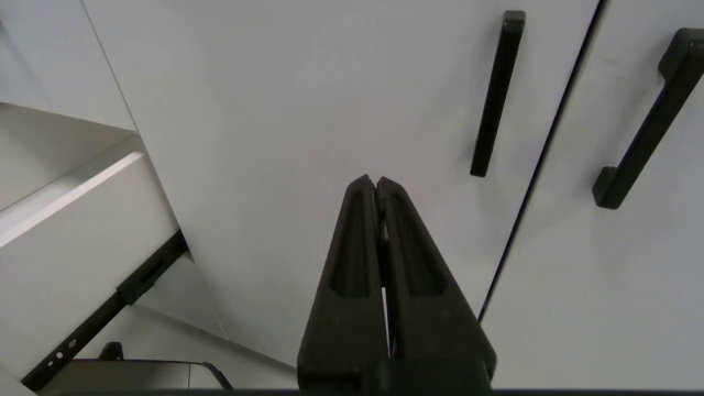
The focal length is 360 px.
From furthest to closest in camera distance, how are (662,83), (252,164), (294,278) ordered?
1. (294,278)
2. (252,164)
3. (662,83)

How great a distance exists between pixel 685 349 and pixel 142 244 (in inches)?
22.69

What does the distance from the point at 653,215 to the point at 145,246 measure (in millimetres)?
519

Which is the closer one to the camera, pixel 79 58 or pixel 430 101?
pixel 430 101

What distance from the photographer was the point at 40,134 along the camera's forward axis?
1.887ft

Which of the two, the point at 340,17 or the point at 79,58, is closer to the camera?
the point at 340,17

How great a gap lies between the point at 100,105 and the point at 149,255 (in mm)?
195

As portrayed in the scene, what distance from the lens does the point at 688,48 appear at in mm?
160

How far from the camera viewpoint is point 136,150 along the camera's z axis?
1.401ft

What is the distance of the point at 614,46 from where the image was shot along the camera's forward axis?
0.190 metres

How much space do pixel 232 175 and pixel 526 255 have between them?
28.7 centimetres

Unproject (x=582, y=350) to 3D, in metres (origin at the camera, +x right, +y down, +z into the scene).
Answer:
(0.231, 0.148, 0.347)

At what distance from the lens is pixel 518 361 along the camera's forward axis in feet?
1.289

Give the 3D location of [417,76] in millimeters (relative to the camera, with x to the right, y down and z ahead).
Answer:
(46, -82, 237)

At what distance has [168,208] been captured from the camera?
47.8cm

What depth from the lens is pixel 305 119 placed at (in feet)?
0.953

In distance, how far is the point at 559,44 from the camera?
0.650 feet

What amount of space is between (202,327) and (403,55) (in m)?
0.643

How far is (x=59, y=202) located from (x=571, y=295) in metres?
0.496

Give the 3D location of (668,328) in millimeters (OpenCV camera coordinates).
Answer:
(271, 108, 297)

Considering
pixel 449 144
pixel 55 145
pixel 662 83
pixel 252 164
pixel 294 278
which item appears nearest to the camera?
pixel 662 83

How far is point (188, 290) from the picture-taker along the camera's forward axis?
602 millimetres
